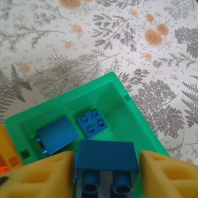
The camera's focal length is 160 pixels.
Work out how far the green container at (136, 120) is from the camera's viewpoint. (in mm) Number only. 171
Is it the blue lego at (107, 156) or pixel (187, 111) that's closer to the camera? blue lego at (107, 156)
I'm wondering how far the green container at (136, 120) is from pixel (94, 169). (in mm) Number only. 103
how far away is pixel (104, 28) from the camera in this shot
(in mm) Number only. 306
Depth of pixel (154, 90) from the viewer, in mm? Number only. 285
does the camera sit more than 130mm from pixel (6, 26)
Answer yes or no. Yes.
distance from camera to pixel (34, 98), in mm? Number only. 229
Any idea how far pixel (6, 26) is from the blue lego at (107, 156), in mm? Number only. 271
